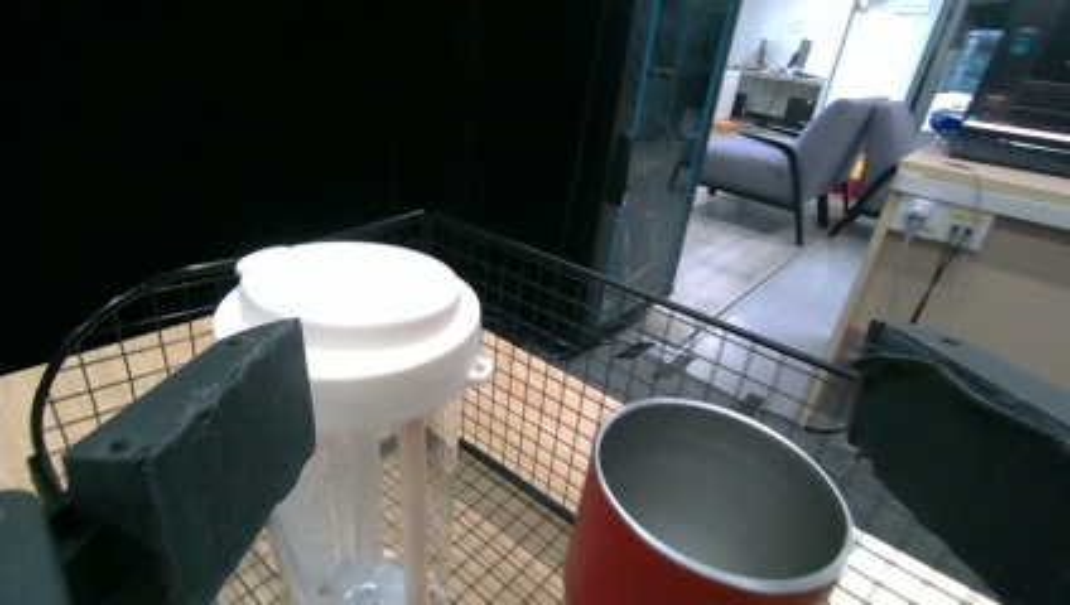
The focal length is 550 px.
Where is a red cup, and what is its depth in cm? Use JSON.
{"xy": [707, 530], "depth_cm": 22.8}
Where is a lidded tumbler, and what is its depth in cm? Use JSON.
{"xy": [359, 379], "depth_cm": 15.0}
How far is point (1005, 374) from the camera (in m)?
0.07
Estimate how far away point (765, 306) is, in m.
2.20
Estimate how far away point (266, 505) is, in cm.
7.2
